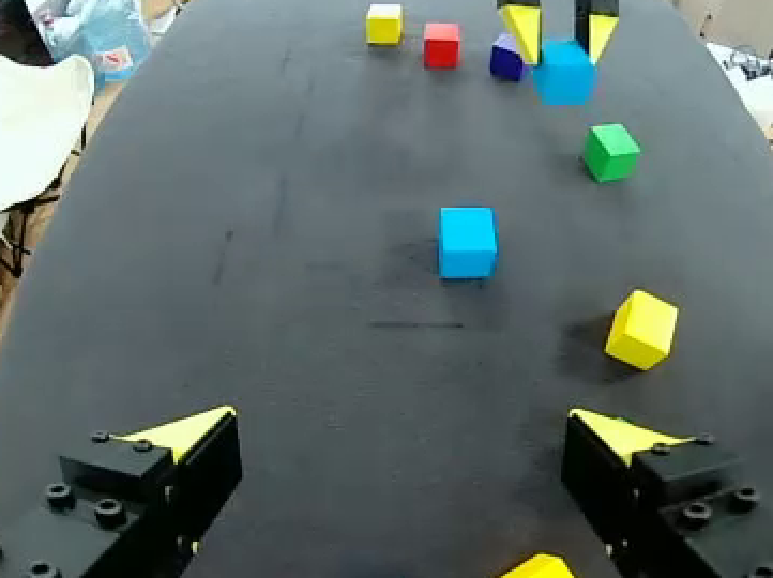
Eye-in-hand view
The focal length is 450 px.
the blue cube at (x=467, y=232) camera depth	0.25 meters.
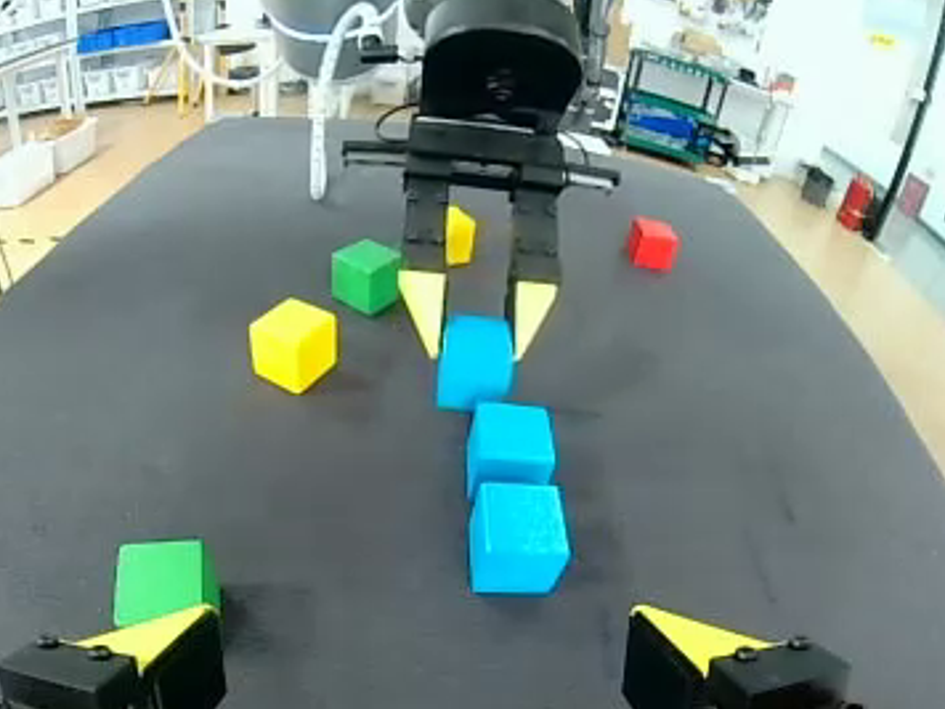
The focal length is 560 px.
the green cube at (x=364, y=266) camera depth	0.30 meters.
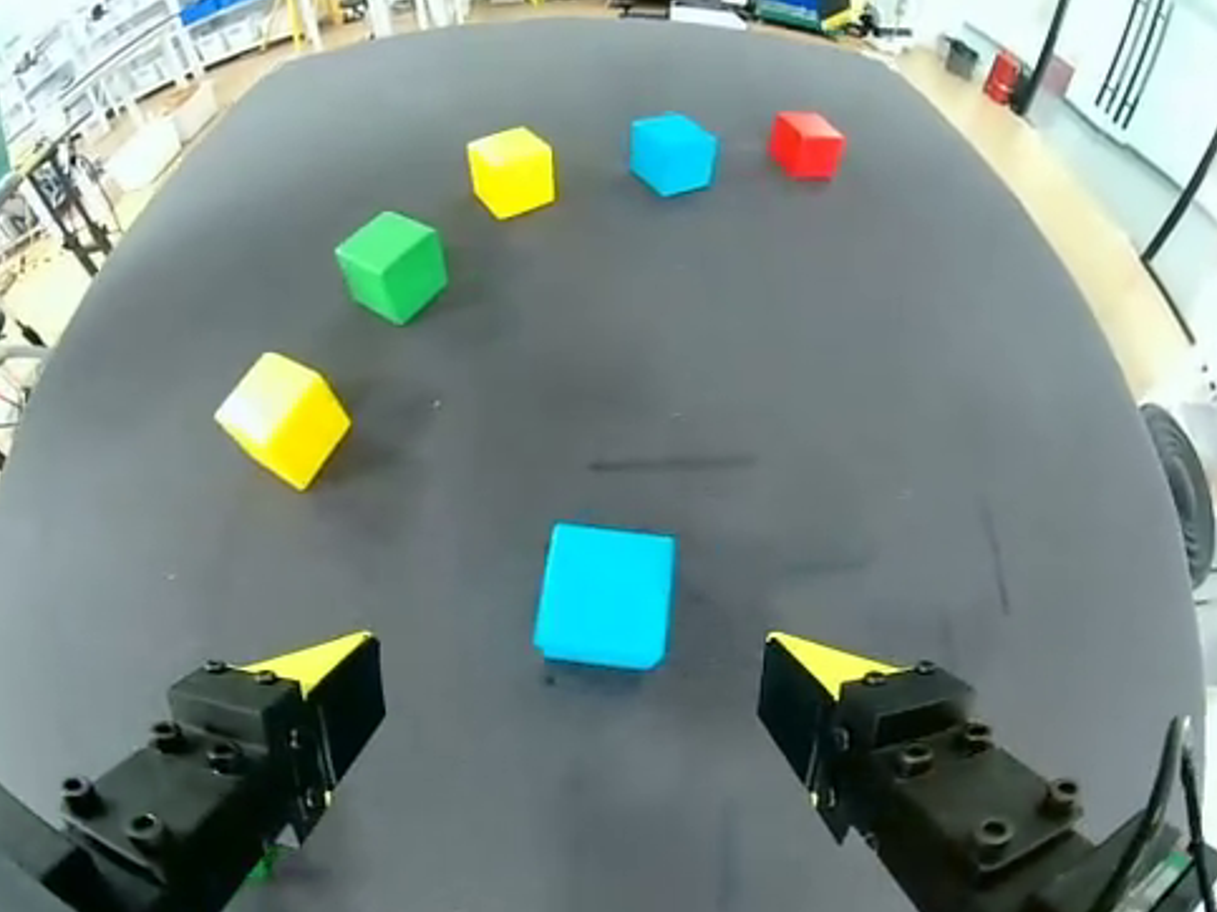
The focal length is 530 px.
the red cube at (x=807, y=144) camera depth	0.24 meters.
